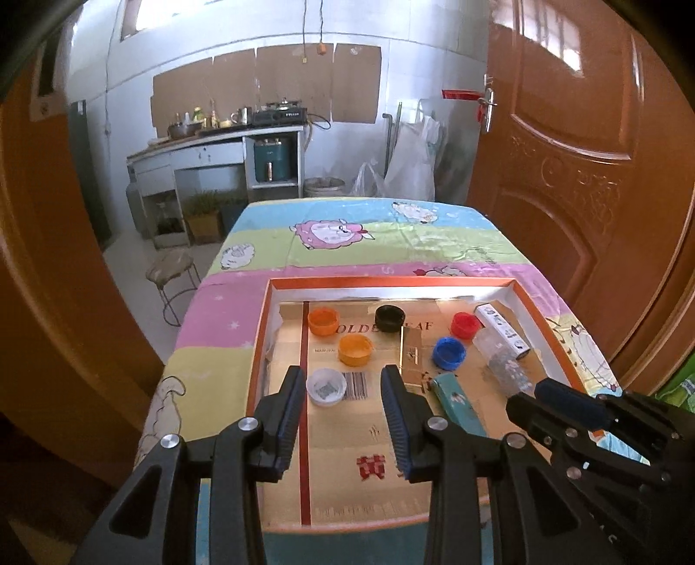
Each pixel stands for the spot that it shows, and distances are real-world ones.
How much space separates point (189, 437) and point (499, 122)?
1104 mm

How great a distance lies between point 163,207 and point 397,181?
5.177 feet

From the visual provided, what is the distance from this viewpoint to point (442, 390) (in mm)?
194

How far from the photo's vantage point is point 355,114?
62.35 inches

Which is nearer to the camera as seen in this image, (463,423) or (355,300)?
(463,423)

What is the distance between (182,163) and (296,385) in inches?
68.74

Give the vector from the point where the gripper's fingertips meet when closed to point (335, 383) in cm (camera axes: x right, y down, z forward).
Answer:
(-0.7, 2.8, 7.5)

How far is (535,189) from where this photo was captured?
0.585 metres

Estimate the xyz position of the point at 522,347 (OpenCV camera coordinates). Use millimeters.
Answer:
(185, 45, 231)

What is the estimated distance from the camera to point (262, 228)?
433 millimetres

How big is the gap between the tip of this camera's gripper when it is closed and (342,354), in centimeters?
8.7

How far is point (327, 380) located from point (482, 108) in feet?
3.505

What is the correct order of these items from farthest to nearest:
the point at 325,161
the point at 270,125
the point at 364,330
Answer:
the point at 325,161, the point at 270,125, the point at 364,330

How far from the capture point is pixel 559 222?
1.700 ft

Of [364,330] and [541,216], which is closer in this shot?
[364,330]

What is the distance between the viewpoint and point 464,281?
28.7 cm

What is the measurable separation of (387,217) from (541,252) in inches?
19.90

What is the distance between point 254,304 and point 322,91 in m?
1.906

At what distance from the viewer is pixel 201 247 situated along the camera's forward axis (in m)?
1.614

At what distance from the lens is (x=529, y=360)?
0.233 metres

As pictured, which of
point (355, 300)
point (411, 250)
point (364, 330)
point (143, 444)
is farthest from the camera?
point (411, 250)

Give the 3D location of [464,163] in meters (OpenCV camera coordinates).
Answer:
(0.694, -0.815, 1.284)

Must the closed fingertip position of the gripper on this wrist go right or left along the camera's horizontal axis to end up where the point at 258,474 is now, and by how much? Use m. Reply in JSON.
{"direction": "left", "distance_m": 0.026}

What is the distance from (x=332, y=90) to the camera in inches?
57.05

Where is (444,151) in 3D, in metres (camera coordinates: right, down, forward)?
(0.600, -0.921, 1.341)

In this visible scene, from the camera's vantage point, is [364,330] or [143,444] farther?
[364,330]

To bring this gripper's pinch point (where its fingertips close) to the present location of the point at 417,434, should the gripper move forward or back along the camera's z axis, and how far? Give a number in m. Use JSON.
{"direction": "back", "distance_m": 0.056}
